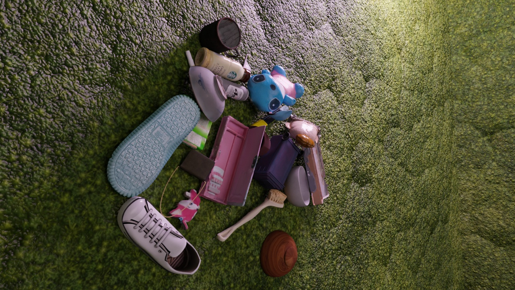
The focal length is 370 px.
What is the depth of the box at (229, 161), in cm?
98.5
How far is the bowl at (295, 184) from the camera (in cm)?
120.5
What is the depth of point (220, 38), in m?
0.964
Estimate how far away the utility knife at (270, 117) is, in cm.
117.8
